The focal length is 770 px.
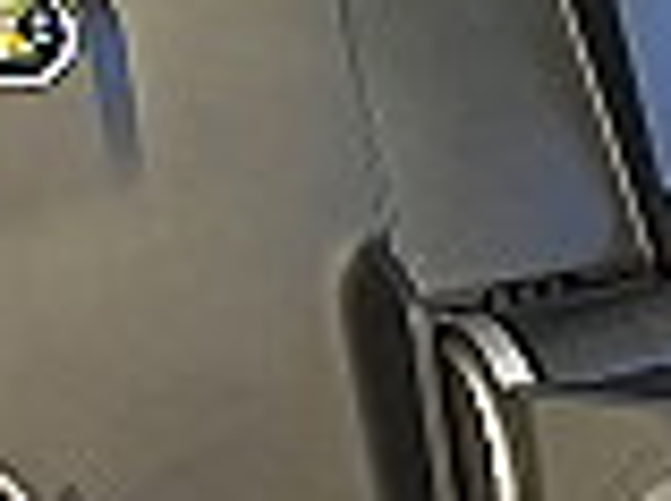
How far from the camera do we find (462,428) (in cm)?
37.7

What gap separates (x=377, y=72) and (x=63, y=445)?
0.928 feet

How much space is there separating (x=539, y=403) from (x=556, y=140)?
0.787 feet

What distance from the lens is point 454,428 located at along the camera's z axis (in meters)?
0.38

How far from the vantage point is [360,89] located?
19.36 inches

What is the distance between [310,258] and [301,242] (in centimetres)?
1.1

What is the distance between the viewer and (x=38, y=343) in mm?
409

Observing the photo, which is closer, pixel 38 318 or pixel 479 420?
pixel 479 420

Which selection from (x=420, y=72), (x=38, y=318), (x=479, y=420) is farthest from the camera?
(x=420, y=72)

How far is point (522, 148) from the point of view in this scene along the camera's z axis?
0.51 m

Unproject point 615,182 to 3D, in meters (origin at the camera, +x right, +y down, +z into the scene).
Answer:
(0.194, -0.047, 0.515)

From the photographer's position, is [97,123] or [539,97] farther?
[539,97]

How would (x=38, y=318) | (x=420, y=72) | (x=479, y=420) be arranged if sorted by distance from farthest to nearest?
(x=420, y=72) → (x=38, y=318) → (x=479, y=420)

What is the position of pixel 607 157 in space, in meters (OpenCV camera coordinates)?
(0.190, -0.065, 0.518)

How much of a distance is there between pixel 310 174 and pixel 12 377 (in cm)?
18.1

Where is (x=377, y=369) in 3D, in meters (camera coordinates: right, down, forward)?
(0.023, 0.063, 0.410)

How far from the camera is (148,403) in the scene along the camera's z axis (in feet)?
1.35

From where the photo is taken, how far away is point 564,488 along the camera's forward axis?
12.85 inches

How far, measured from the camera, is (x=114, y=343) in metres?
0.41

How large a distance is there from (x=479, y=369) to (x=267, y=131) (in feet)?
0.59

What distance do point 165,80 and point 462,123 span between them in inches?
7.44

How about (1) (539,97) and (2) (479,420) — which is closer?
(2) (479,420)

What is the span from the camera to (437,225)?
1.575 feet
